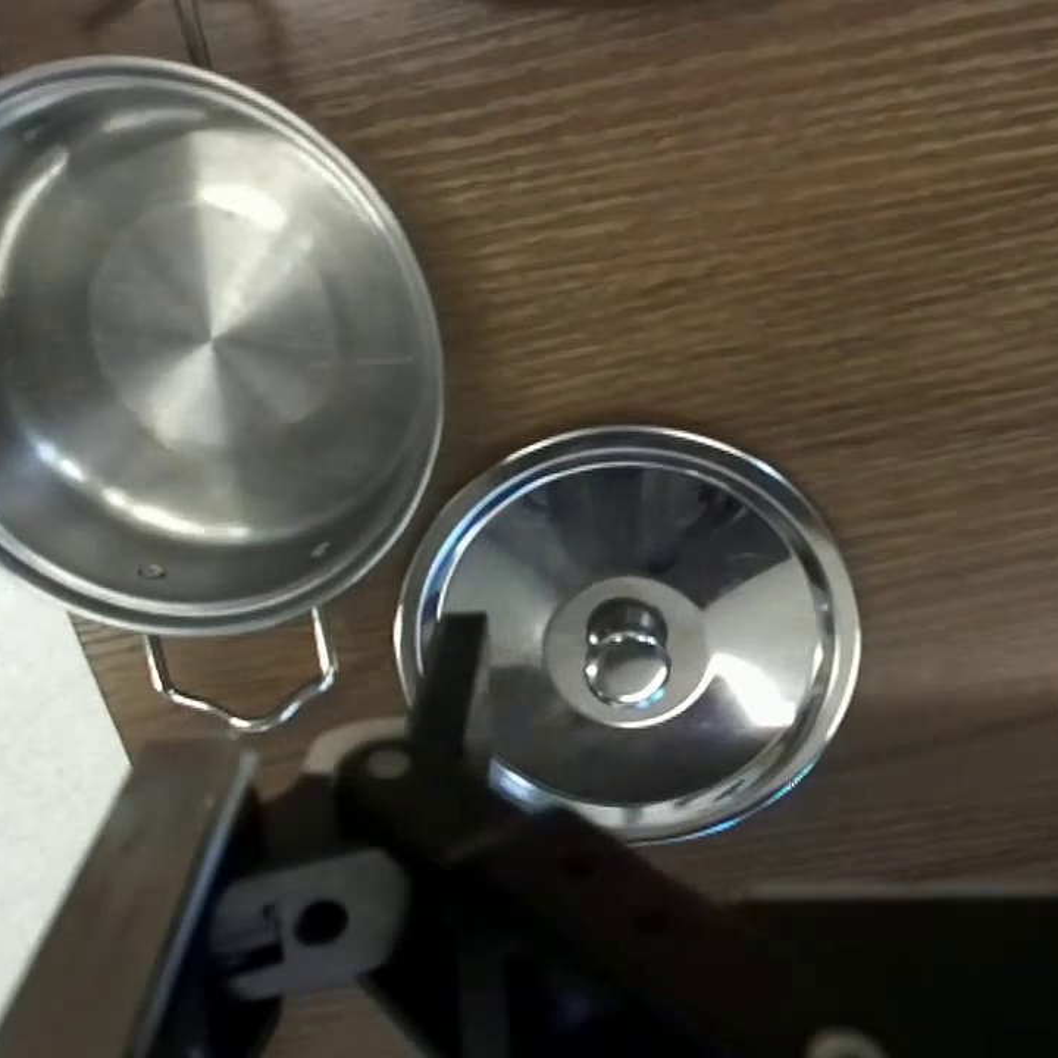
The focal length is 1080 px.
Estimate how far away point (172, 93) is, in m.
0.167
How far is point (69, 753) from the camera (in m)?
1.030
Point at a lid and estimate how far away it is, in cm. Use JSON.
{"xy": [639, 556], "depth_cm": 21.2}
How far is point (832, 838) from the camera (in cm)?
24.0
